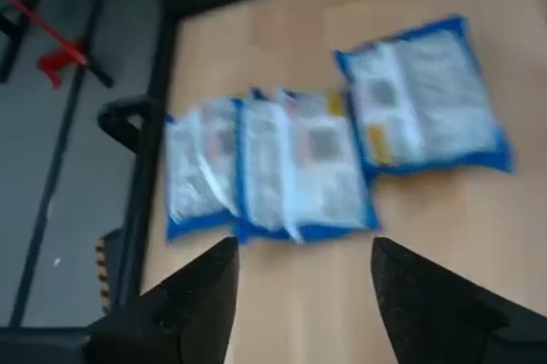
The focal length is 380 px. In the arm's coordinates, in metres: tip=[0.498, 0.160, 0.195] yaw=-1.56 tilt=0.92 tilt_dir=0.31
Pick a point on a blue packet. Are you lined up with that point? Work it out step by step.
Blue packet: pixel (429, 128)
Spot straight below the gripper: (382, 337)
Error right in the image ≈ 0.061 m
Error up in the image ≈ 0.139 m
Image right, in the arm's axes = (cos(yaw), sin(yaw)) = (cos(-1.56), sin(-1.56)) = (0.011, -1.000)
Image up, in the arm's axes = (-sin(yaw), cos(yaw)) = (1.000, 0.011)
Move = error right * image right + error up * image up = 0.061 * (0.011, -1.000) + 0.139 * (1.000, 0.011) = (0.140, -0.059) m
New position = tip + move = (0.498, 0.160) + (0.140, -0.059) = (0.638, 0.101) m
Distance to move = sqrt(0.140^2 + (-0.059)^2) = 0.152 m
Lined up (within 0.02 m)? 0.152 >= 0.02, so no
